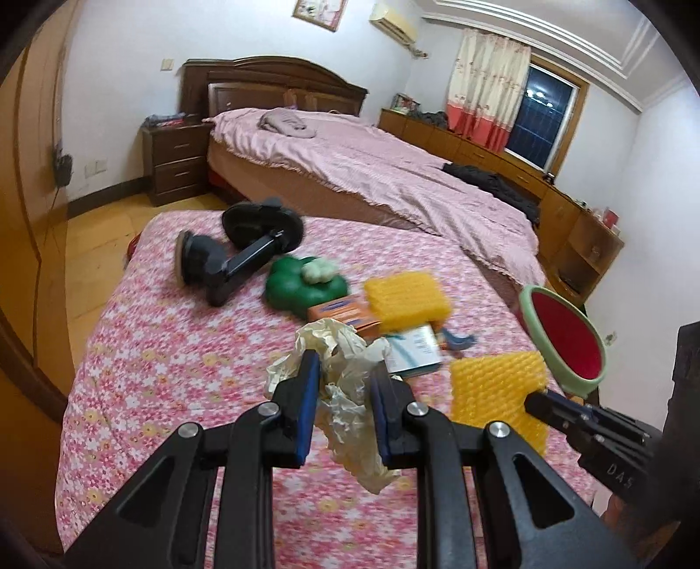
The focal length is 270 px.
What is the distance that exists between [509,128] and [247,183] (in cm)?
308.1

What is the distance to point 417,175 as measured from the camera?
4.097 ft

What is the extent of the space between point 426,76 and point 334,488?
416.2 centimetres

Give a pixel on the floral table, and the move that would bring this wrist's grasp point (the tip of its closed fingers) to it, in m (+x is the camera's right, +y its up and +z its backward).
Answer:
(152, 349), offset (-0.178, -0.020, -0.065)

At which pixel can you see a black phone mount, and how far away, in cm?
[247,261], 26.9 cm

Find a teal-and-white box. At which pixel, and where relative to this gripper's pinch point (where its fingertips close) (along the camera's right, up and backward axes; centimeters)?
(415, 349), offset (6.0, -1.7, -9.4)

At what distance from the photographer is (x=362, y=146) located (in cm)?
154.8

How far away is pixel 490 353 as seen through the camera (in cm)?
30.5

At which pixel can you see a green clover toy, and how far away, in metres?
[302, 288], 0.280 metres

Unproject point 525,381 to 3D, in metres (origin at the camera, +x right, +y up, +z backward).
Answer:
(0.129, -0.067, -0.156)

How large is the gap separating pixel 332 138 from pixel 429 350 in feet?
5.583

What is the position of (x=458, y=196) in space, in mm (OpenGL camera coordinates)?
(517, 431, -1118)

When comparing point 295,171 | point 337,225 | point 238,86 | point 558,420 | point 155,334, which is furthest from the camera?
point 238,86

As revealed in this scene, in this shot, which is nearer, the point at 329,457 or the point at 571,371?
the point at 329,457

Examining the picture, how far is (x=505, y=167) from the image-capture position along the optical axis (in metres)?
2.410

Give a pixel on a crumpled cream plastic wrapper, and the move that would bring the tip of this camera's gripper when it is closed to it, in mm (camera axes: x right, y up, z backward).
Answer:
(346,393), offset (0, -7, 27)

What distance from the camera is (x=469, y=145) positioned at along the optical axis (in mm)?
2566

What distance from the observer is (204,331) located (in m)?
0.231

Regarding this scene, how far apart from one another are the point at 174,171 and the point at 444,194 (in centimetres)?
157.4

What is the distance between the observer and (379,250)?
0.429 meters

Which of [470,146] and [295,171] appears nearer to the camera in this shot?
[295,171]

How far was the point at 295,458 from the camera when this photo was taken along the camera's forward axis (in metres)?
0.063
